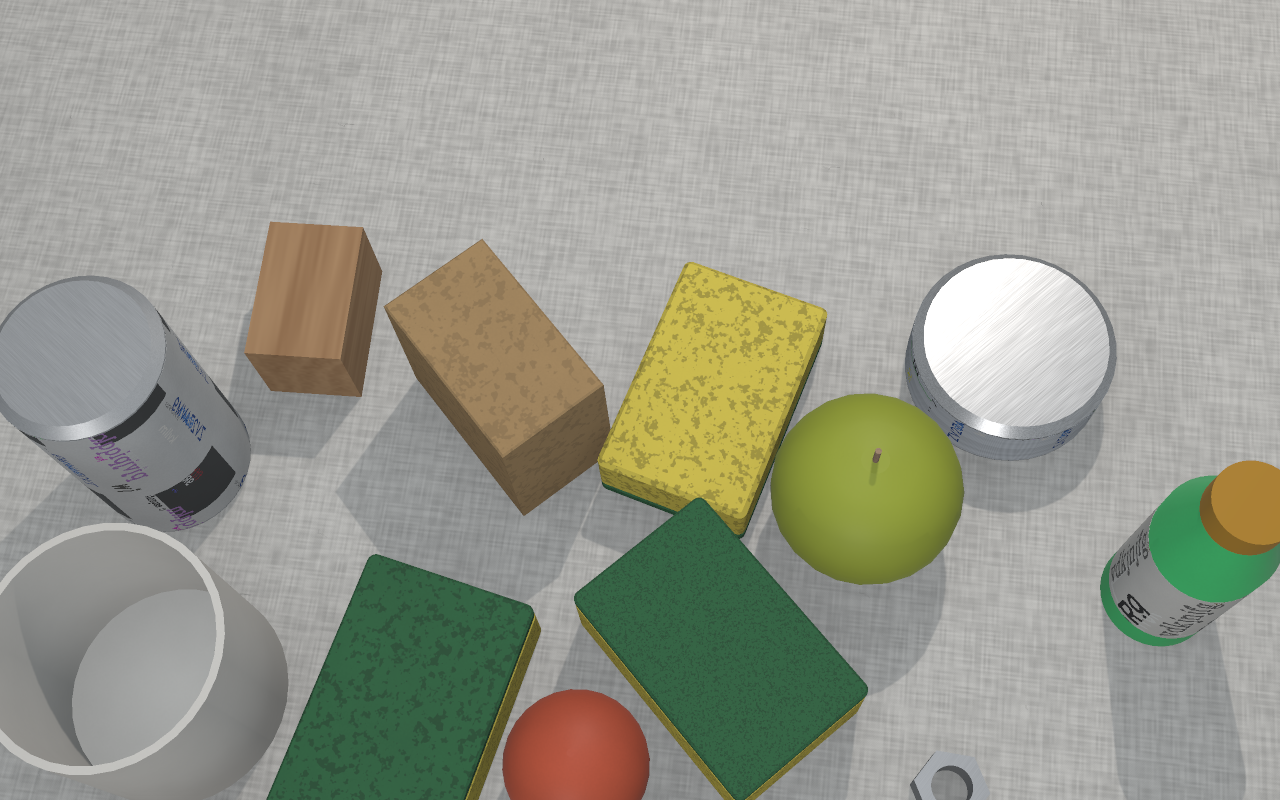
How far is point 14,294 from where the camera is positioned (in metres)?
0.700

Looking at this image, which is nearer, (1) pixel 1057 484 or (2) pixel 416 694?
(2) pixel 416 694

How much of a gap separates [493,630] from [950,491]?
0.187 meters

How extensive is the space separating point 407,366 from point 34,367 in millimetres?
173

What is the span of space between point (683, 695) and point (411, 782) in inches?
4.28

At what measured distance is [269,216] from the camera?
71.0cm

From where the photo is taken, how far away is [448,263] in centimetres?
61.1

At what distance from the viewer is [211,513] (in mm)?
648

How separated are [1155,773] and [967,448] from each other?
0.150 metres

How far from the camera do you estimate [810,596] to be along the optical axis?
0.634m

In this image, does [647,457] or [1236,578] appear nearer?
[1236,578]

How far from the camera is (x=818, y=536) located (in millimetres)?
587

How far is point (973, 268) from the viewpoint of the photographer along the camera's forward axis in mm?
648

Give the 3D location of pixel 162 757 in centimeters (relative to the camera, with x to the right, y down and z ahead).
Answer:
(-17.0, 12.7, 53.9)

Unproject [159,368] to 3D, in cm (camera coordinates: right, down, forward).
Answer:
(-17.5, -1.1, 55.3)

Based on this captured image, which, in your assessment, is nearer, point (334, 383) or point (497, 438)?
point (497, 438)

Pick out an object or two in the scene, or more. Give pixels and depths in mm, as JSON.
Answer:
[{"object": "can", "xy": [1010, 356], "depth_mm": 633}, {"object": "sponge", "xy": [712, 396], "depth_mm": 634}]

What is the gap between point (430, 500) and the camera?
0.656 metres
